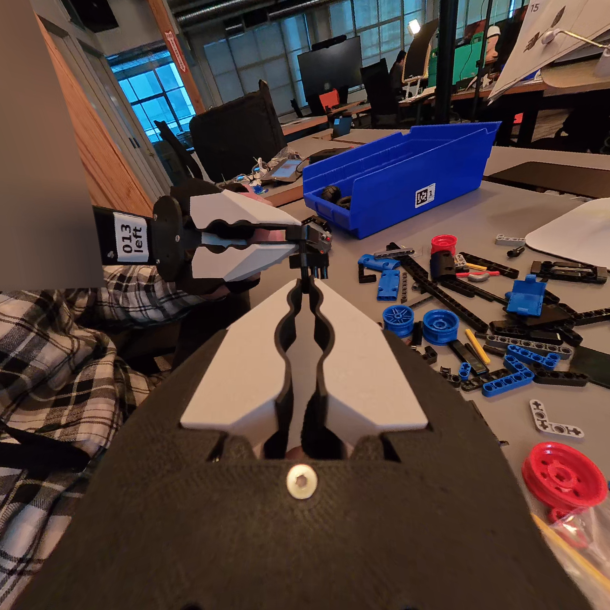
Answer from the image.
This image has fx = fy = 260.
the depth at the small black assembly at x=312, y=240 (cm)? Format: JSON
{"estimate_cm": 15.7}
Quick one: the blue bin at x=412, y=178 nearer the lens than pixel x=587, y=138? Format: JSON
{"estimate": true}
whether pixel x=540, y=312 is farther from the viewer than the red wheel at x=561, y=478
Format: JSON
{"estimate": true}
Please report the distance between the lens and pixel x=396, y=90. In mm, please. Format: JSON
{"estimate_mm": 2755}
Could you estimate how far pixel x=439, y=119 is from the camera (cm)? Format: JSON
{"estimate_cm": 93.5}
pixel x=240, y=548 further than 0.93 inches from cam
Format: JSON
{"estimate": true}
